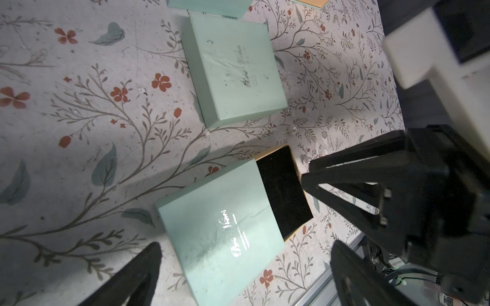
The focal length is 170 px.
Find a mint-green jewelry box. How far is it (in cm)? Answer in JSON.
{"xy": [227, 46], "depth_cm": 16.5}
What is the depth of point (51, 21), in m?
0.13
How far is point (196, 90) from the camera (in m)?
0.18
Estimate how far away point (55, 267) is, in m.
0.12
